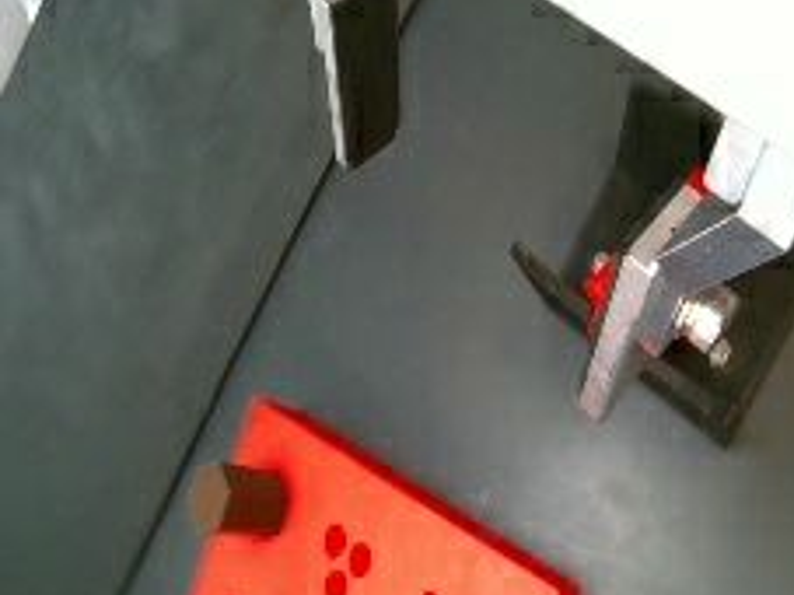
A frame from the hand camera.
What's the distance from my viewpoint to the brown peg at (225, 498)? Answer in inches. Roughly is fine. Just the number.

12

